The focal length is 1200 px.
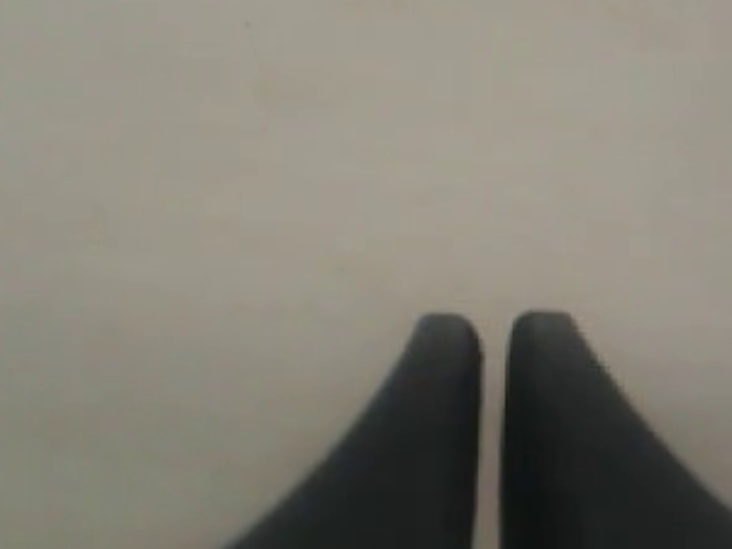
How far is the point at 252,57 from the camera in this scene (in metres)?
0.52

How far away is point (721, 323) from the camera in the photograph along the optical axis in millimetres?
406

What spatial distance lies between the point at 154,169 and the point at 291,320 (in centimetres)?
9.7

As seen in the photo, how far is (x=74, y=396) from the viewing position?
370 mm

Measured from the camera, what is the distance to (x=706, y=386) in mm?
383

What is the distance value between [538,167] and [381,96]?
77 millimetres

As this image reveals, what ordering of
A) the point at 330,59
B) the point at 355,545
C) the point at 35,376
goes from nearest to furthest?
the point at 355,545 < the point at 35,376 < the point at 330,59

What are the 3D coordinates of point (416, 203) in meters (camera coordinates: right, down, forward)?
(0.018, -0.026, 0.449)

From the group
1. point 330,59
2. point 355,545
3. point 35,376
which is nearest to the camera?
point 355,545

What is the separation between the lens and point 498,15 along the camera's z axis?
0.57 meters

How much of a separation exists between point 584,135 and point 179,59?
0.17m

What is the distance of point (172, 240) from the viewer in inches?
16.75

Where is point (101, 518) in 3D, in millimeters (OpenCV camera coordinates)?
(-68, 62, 337)

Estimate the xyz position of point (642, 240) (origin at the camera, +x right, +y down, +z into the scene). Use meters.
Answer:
(0.103, -0.012, 0.440)

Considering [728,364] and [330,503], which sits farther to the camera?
[728,364]

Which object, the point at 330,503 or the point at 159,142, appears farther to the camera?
the point at 159,142

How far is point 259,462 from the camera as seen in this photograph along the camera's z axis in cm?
35.4

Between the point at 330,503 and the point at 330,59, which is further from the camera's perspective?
the point at 330,59

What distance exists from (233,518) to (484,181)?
17.8 cm

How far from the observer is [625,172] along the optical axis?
47.4 centimetres

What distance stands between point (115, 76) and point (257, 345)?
168mm

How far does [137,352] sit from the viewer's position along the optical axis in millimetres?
384

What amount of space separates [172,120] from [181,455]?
17.1 centimetres
